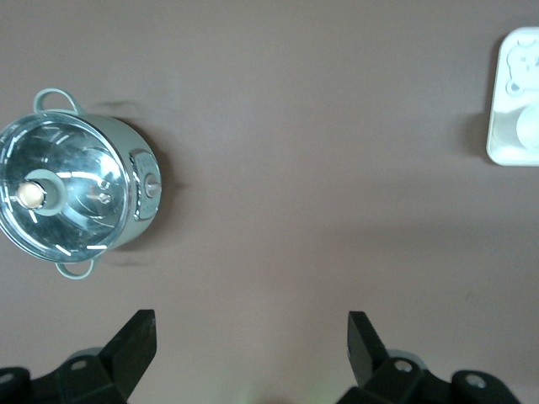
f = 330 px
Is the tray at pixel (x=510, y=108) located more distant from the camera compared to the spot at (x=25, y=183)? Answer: Yep.
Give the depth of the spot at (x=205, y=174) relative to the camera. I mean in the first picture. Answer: Approximately 62 cm.
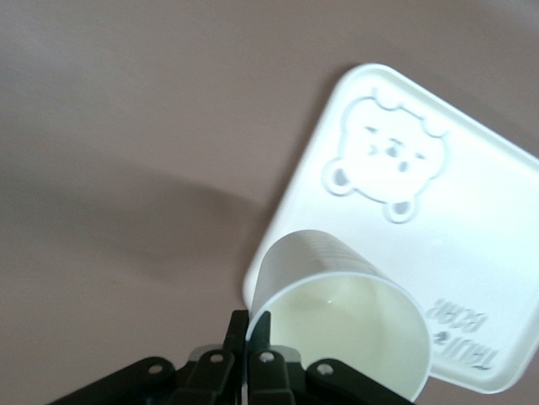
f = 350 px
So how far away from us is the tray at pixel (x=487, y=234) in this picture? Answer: Approximately 32 cm.
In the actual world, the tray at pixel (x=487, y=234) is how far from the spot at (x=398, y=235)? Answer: Approximately 9 cm.
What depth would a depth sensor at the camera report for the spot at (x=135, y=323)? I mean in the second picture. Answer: Approximately 27 cm.
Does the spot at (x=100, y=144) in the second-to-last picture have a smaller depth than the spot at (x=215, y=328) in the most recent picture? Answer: Nope.
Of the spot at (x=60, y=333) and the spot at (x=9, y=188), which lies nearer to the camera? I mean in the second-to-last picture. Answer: The spot at (x=9, y=188).
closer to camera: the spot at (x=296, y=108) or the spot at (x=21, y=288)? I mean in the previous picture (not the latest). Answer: The spot at (x=296, y=108).
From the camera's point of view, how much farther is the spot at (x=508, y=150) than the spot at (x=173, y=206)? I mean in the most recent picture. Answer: Approximately 4 cm.
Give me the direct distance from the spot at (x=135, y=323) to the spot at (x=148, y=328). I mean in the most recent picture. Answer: Approximately 1 cm.
